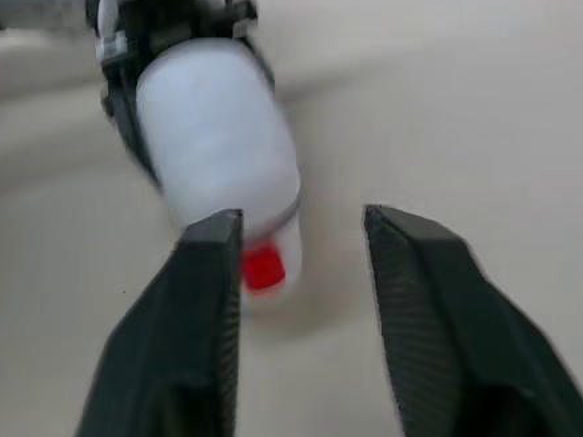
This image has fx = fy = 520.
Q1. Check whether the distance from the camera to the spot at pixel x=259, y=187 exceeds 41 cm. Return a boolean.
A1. false

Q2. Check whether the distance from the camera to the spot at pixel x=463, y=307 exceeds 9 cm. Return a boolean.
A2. false

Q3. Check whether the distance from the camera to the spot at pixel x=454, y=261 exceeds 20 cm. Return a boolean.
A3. false

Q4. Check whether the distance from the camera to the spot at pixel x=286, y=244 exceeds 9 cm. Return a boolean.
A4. true

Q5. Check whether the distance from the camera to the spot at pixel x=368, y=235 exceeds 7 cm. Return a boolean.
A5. true

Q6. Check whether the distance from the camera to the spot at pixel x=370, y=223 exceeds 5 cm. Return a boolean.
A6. true

